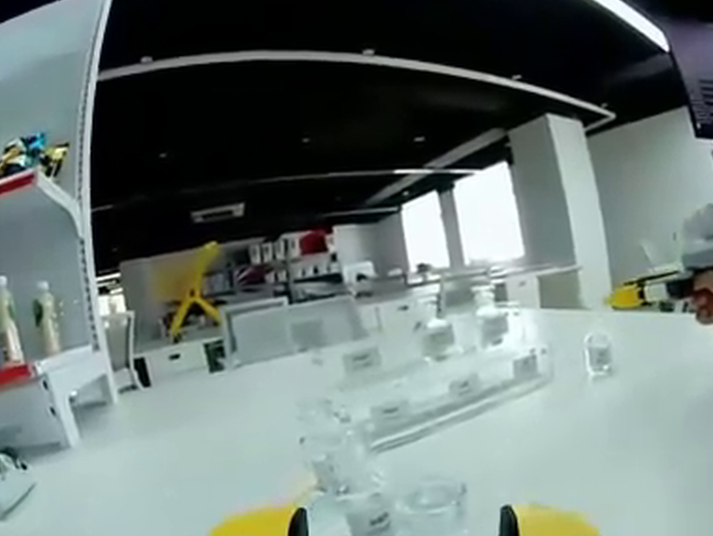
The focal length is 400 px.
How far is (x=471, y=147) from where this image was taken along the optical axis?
523.7 cm

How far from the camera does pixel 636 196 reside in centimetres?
430.5

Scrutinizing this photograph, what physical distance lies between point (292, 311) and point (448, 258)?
14.430ft

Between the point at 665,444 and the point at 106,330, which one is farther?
the point at 106,330

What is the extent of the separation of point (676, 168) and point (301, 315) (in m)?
4.965

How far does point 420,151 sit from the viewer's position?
537.5 cm

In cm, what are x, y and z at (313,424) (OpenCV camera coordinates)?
(-4.3, 14.6, 35.5)

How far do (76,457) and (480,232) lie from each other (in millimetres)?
5400

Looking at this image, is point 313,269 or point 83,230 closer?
point 83,230

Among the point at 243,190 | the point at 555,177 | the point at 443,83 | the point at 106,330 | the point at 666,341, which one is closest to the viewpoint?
the point at 666,341

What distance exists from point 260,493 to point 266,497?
0.039 feet

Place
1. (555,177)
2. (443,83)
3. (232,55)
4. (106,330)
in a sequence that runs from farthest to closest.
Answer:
(555,177)
(443,83)
(232,55)
(106,330)

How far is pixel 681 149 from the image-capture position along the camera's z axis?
3.553 meters

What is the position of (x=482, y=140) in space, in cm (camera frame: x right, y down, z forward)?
(167.7, -179.6, 509.2)

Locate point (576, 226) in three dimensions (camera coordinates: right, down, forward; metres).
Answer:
(2.501, -0.537, 4.069)

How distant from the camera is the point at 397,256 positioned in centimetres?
610.3

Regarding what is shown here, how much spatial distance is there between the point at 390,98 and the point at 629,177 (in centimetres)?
337.5

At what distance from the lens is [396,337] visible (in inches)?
20.77

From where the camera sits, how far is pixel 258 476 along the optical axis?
40.7cm

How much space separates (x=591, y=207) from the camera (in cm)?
420.4

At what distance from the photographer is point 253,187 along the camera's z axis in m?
5.324

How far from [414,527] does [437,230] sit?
5.527 m
